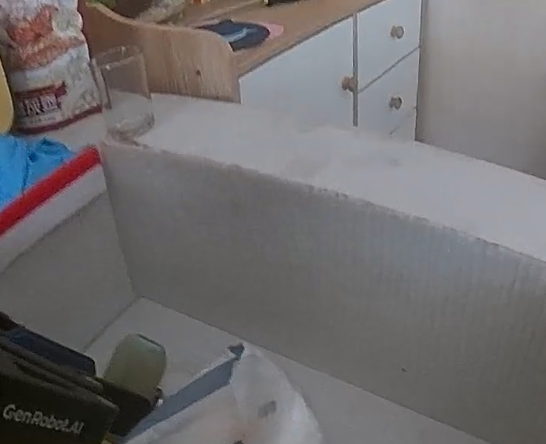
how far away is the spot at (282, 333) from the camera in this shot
11.9 inches
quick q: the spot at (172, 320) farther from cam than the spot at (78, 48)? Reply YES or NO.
NO
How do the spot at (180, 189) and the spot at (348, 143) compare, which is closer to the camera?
the spot at (180, 189)
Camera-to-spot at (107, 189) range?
12.6 inches
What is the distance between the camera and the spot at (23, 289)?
11.1 inches
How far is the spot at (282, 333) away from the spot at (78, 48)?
16.4 inches
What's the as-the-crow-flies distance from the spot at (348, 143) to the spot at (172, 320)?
9.6 inches
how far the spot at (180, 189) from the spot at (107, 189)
2.2 inches
